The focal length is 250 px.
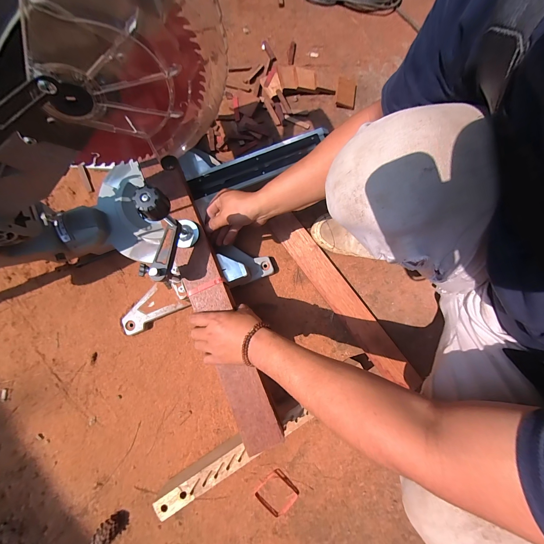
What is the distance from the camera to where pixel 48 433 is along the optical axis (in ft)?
1.700

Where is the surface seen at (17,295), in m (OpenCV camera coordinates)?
(-0.553, 0.051, 0.547)

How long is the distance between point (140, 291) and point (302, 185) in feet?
1.379

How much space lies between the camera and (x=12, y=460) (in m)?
0.508

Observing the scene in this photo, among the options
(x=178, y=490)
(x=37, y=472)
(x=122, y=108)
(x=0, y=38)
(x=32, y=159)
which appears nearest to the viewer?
(x=0, y=38)

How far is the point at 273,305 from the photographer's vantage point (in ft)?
1.913

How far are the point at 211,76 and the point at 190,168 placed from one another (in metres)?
0.243

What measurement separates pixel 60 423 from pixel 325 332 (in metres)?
0.591

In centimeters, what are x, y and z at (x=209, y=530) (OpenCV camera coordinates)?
(-12.6, 51.9, 50.6)

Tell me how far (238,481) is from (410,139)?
646 mm

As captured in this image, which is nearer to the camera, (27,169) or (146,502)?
(27,169)

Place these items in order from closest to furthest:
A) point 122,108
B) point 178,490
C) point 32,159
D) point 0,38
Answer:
point 0,38 → point 122,108 → point 32,159 → point 178,490

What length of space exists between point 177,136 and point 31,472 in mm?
711

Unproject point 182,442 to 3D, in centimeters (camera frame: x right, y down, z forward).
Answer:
(-18.7, 35.7, 52.7)

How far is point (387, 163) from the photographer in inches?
7.82

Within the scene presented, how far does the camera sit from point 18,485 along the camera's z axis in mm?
504

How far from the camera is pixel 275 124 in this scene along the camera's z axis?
2.114ft

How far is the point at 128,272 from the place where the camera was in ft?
1.874

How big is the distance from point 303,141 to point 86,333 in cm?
62.7

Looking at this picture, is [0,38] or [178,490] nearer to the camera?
[0,38]

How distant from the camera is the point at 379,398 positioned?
25.8cm

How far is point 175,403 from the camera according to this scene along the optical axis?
0.538m
